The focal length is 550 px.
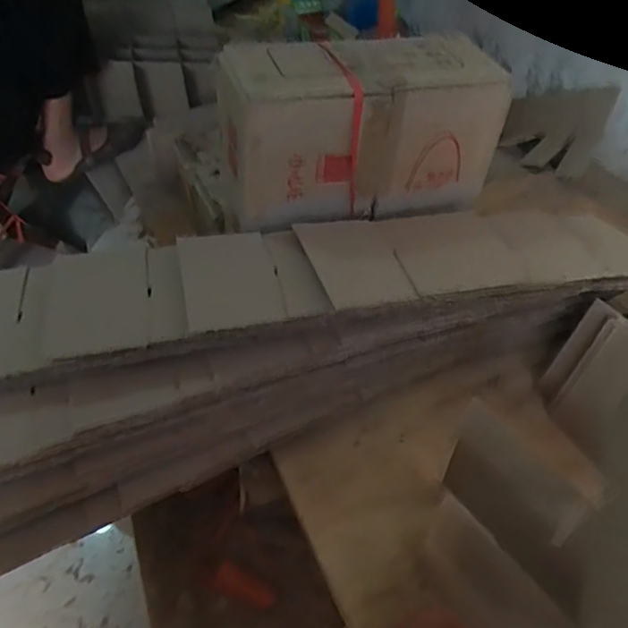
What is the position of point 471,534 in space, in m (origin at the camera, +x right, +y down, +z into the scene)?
(0.107, 0.149, 0.370)

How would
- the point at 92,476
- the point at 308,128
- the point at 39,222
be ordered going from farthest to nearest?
the point at 39,222 → the point at 308,128 → the point at 92,476

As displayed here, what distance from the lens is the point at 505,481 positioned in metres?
0.462

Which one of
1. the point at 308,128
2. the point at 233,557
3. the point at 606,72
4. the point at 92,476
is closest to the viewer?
the point at 92,476

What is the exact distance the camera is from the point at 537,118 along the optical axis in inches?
38.25

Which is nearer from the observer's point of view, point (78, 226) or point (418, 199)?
point (418, 199)

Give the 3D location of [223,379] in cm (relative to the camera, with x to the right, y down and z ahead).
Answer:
(-7.7, 5.6, 46.5)

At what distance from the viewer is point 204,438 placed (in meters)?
0.481

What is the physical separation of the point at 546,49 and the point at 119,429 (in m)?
0.955

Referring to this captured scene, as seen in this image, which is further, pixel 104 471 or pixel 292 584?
pixel 292 584

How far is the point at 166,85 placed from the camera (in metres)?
1.270

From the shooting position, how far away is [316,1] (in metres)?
1.381

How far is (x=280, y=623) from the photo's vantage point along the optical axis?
0.530m

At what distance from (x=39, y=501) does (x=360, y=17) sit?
4.170 ft

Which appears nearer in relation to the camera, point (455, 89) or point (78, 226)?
point (455, 89)

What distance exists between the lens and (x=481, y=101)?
21.10 inches

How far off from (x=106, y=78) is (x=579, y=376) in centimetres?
106.6

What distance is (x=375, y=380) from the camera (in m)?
0.535

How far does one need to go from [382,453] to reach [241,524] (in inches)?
6.53

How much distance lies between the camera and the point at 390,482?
0.533m

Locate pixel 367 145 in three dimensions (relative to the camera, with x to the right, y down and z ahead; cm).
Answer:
(5.2, -16.4, 53.2)

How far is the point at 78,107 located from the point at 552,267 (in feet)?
3.270

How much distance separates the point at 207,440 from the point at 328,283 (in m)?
0.175
